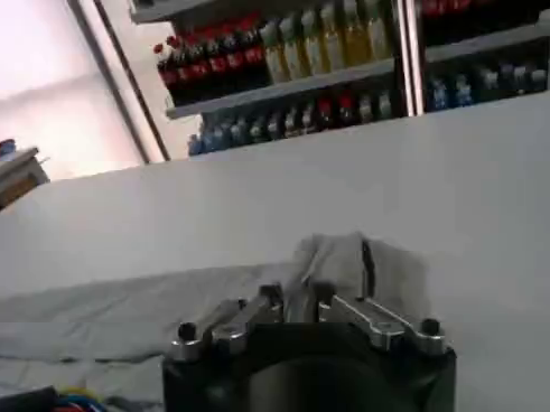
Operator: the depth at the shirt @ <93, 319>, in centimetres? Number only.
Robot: 37.1
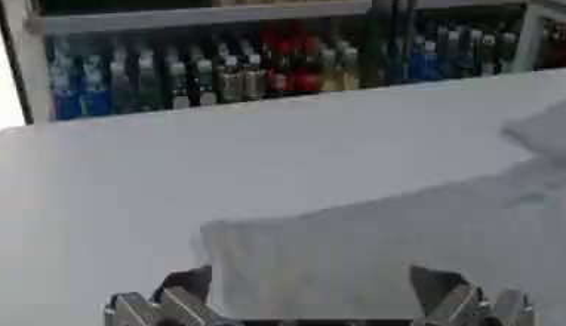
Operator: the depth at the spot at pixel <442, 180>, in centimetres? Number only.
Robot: 44.8
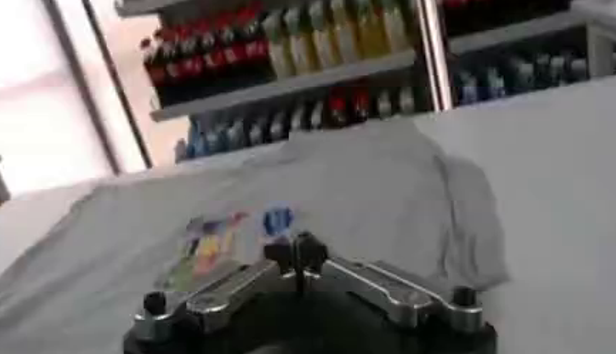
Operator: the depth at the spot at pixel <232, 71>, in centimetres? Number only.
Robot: 151.3
